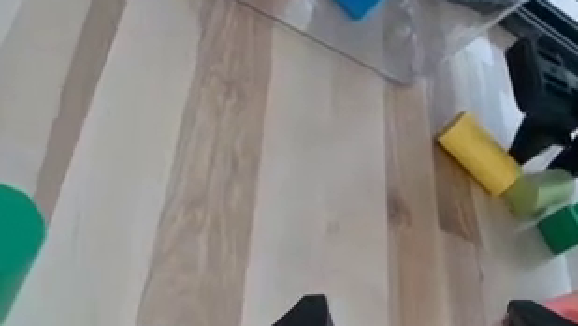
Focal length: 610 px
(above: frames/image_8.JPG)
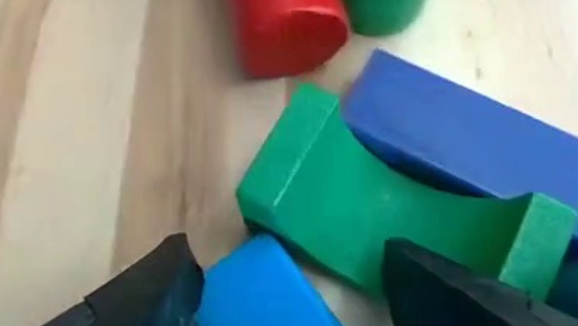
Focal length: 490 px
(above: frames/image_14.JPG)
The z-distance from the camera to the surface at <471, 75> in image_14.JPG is 12.9 centimetres.
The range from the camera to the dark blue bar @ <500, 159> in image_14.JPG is 10.7 centimetres.
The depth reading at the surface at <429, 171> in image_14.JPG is 10.9 centimetres.
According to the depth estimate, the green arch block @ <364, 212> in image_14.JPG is 11.0 centimetres from the camera.
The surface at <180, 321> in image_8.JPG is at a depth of 26.9 centimetres.
